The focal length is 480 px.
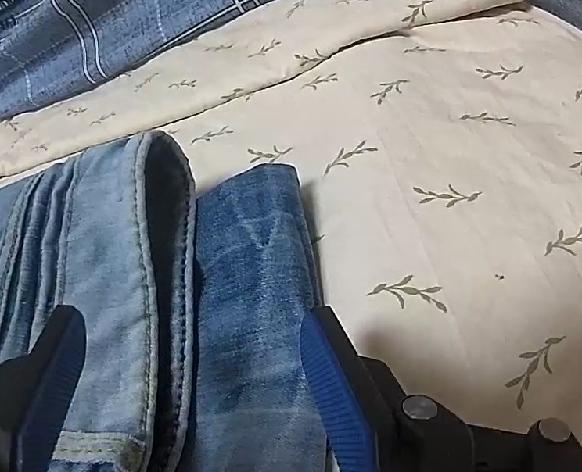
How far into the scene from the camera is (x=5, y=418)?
70 millimetres

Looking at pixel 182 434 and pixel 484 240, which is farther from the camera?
pixel 484 240

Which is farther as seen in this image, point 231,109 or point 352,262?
point 231,109

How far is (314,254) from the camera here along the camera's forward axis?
0.643 ft

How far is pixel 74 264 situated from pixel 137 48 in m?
0.28

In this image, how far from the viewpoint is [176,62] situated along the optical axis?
0.37 metres

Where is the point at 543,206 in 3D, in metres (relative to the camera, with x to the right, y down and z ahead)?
(0.103, -0.009, 0.175)

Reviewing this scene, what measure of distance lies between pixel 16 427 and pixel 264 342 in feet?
0.32

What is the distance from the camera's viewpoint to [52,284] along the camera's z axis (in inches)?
6.92

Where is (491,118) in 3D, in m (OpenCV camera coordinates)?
(0.099, -0.053, 0.213)

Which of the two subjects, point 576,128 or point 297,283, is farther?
point 576,128

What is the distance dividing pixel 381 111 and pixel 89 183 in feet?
0.46

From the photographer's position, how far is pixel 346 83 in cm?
25.6

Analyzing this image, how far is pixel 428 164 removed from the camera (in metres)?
0.20

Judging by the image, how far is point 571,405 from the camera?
128 millimetres

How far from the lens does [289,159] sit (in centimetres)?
24.5

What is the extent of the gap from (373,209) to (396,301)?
4.4 cm

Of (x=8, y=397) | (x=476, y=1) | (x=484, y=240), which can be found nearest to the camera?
(x=8, y=397)

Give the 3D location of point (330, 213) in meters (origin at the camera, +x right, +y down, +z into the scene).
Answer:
(0.017, -0.009, 0.204)

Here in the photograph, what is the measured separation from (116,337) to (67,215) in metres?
0.06

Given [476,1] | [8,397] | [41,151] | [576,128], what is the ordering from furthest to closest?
[41,151], [476,1], [576,128], [8,397]

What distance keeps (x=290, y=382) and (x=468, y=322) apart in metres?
0.06

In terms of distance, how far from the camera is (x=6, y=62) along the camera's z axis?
0.40 m
